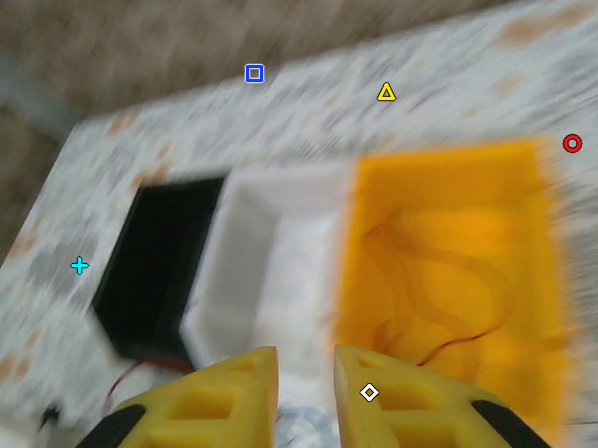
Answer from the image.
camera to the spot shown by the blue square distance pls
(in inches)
Approx. 21.5 inches
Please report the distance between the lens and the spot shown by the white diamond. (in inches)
Approx. 2.6 inches
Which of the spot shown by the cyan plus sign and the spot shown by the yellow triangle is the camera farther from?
The spot shown by the cyan plus sign
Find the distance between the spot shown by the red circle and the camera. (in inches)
Approx. 11.3 inches
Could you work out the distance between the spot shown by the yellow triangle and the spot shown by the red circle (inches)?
Approx. 7.2 inches
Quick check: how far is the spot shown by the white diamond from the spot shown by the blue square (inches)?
Approx. 21.7 inches
